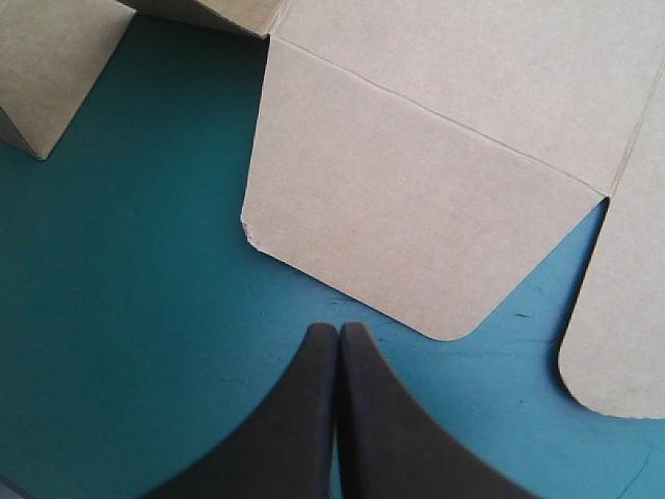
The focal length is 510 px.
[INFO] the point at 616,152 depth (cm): 25.3
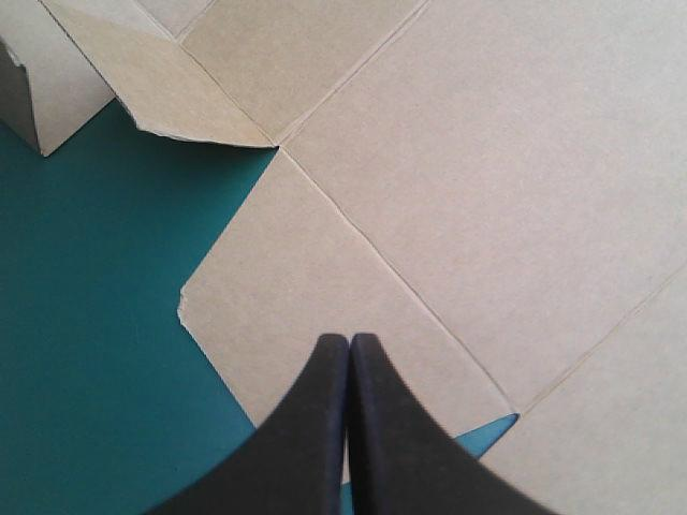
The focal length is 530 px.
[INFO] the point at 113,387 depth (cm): 26.2
